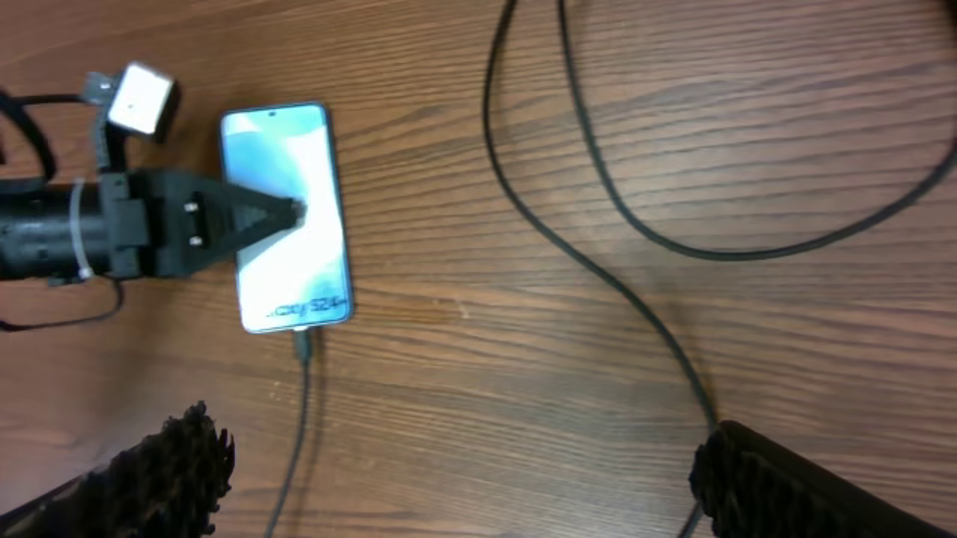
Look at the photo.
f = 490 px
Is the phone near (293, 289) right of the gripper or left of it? left
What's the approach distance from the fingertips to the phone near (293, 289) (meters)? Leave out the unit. 0.242
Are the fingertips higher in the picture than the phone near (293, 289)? no
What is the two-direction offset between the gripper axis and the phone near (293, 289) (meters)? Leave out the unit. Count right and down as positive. (-0.133, 0.091)
